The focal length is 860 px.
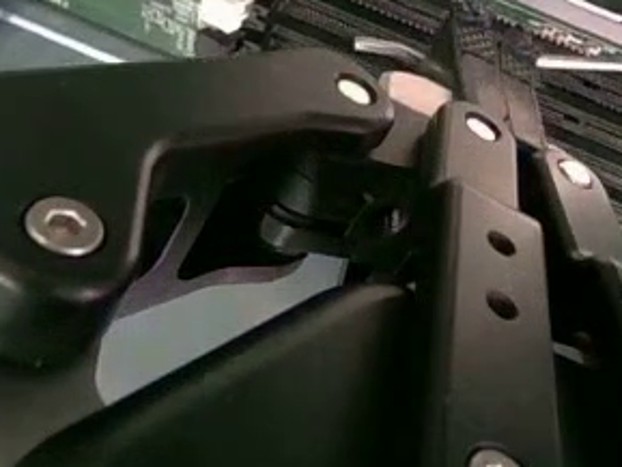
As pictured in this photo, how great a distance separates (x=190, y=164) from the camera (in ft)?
0.302

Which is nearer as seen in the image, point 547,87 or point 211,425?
point 211,425

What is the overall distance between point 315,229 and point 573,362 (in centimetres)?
3.7

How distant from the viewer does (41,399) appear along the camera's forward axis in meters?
0.073

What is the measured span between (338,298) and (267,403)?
1.7cm

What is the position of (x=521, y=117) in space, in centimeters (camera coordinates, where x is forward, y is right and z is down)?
(13.1, 3.3, -1.8)

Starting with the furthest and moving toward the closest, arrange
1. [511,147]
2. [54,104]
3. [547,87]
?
[547,87]
[511,147]
[54,104]

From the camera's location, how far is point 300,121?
102 millimetres

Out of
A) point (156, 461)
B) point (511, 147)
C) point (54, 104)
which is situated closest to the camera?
point (156, 461)

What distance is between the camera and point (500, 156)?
4.45 inches

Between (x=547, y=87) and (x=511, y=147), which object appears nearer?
(x=511, y=147)

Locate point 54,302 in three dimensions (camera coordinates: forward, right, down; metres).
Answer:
(0.070, -0.020, 0.005)

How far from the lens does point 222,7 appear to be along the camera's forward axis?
173mm

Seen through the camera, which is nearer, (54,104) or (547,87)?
(54,104)

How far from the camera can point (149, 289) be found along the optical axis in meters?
0.098

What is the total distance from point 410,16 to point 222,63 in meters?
0.082

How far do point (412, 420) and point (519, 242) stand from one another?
3.1 cm

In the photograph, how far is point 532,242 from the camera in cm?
9.5

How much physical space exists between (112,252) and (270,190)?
3.8cm

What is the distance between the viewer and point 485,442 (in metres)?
0.066

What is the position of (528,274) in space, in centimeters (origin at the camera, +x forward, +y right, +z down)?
(8.9, 2.3, 0.4)

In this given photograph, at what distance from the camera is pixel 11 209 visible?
0.073 m
